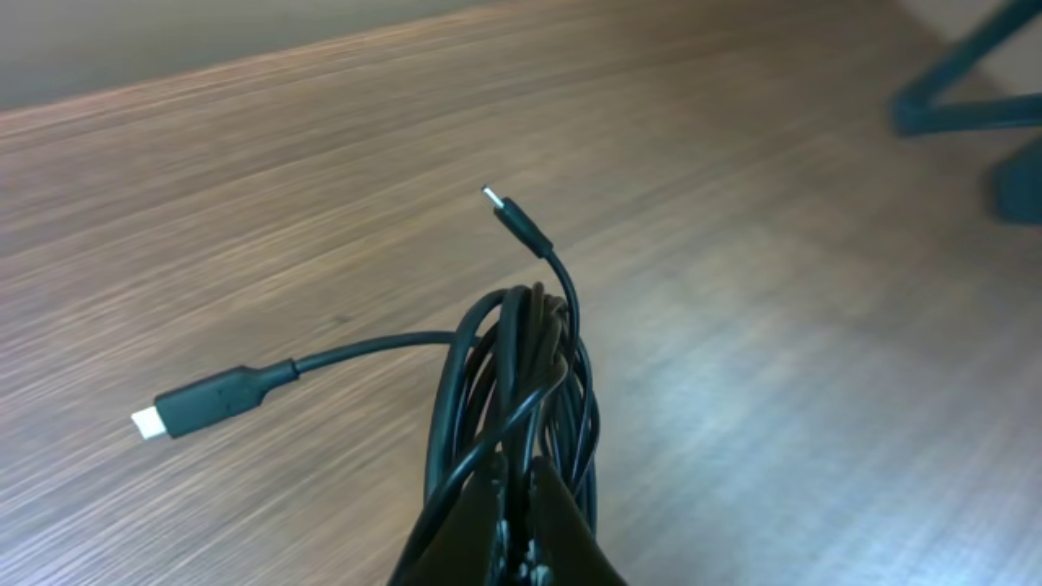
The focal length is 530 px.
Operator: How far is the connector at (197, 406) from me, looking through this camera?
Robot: The connector at (197, 406) sits 0.254 m from the camera.
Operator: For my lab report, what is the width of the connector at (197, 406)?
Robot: The breadth of the connector at (197, 406) is about 0.023 m.
